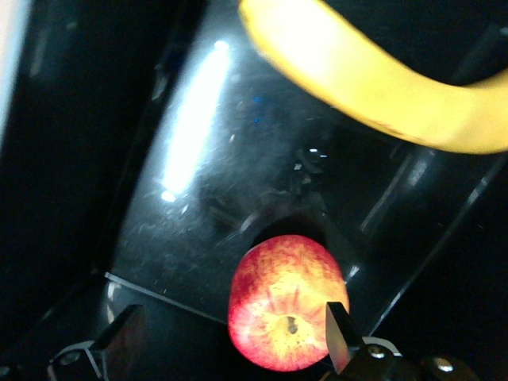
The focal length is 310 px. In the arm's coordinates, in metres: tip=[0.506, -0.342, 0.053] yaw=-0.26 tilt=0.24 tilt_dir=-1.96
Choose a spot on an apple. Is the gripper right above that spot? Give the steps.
Apple: at (286, 278)
Going straight down, the gripper lands at: (237, 306)
Error right in the image ~ 0.026 m
Error up in the image ~ 0.017 m
Image right, in the arm's axes = (cos(yaw), sin(yaw)) = (cos(-0.26), sin(-0.26)) = (0.966, -0.257)
Image up, in the arm's axes = (-sin(yaw), cos(yaw)) = (0.257, 0.966)
Move = error right * image right + error up * image up = 0.026 * (0.966, -0.257) + 0.017 * (0.257, 0.966) = (0.029, 0.010) m
Target = tip + move = (0.506, -0.342) + (0.029, 0.010) = (0.535, -0.332) m
Length of the move = sqrt(0.029**2 + 0.010**2) = 0.031 m
Lined up (within 0.02 m)? 0.031 >= 0.02, so no
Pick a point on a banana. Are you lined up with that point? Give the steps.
Banana: at (309, 43)
Going straight down, the gripper lands at: (237, 306)
Error right in the image ~ 0.036 m
Error up in the image ~ 0.132 m
Image right, in the arm's axes = (cos(yaw), sin(yaw)) = (cos(-0.26), sin(-0.26)) = (0.966, -0.257)
Image up, in the arm's axes = (-sin(yaw), cos(yaw)) = (0.257, 0.966)
Move = error right * image right + error up * image up = 0.036 * (0.966, -0.257) + 0.132 * (0.257, 0.966) = (0.069, 0.118) m
Target = tip + move = (0.506, -0.342) + (0.069, 0.118) = (0.575, -0.224) m
Length of the move = sqrt(0.069**2 + 0.118**2) = 0.137 m
Lined up (within 0.02 m)? 0.137 >= 0.02, so no
